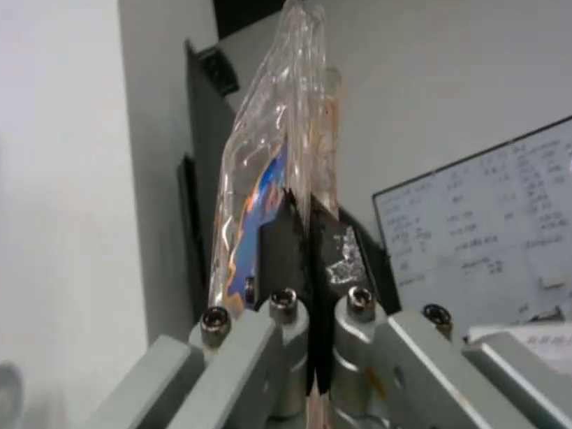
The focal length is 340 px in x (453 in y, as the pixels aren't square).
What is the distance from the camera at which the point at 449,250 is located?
270.0 cm

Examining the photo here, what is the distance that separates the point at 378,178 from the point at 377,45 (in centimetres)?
93.9

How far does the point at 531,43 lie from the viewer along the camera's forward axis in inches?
110.22

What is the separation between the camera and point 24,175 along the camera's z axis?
0.992 meters

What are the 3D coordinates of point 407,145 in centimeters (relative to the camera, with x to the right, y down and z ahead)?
(102.4, -43.8, 292.4)

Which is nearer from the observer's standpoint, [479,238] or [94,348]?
[94,348]

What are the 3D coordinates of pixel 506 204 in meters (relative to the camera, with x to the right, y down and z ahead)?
(1.687, -0.058, 2.676)

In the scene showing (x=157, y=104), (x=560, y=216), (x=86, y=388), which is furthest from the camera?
(x=560, y=216)

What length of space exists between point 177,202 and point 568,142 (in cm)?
293.9

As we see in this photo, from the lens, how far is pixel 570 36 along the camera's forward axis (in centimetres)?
273.4

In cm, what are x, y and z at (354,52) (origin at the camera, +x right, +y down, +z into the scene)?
(62.7, -112.3, 317.1)

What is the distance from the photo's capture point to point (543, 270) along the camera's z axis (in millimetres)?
2573

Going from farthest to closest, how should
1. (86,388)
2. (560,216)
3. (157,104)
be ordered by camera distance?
1. (560,216)
2. (157,104)
3. (86,388)

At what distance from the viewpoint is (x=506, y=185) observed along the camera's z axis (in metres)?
2.691

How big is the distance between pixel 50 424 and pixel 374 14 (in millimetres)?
3277

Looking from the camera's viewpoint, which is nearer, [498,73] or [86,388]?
[86,388]

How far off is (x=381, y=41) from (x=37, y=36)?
9.049 ft

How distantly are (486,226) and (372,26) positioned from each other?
1.640m

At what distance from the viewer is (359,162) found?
2.984m

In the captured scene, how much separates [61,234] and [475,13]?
10.820ft

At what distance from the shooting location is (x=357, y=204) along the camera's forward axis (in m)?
2.922

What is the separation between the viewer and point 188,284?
106.4 centimetres

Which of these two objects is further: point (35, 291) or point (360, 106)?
point (360, 106)
